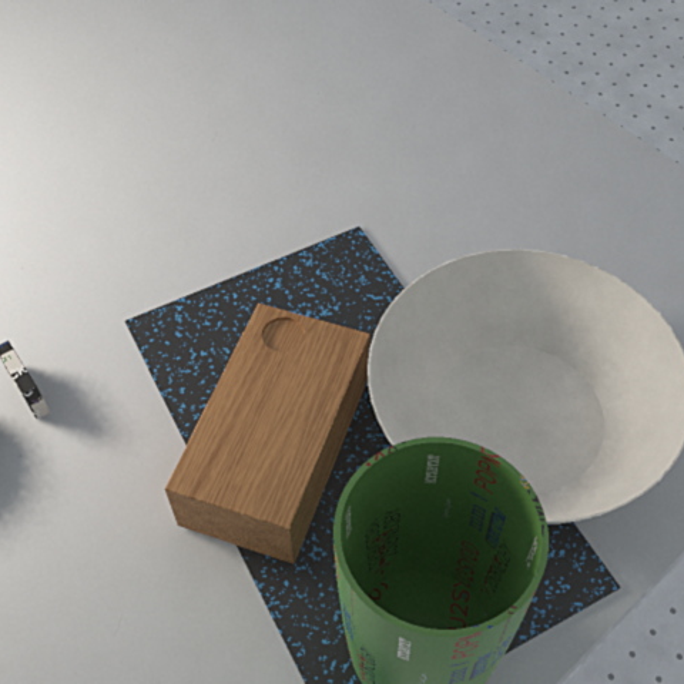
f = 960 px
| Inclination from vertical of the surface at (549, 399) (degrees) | 90 |
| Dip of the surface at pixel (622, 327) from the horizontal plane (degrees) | 52 |
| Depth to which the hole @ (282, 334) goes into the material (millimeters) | 3 |
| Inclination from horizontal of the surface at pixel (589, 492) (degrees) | 45 |
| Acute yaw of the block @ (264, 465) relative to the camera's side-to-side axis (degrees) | 71 |
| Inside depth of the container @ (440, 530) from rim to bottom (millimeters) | 159 |
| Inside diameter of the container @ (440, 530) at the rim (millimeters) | 98 |
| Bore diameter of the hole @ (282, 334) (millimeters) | 30 |
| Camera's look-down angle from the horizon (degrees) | 55 |
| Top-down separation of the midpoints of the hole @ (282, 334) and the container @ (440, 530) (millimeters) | 218 |
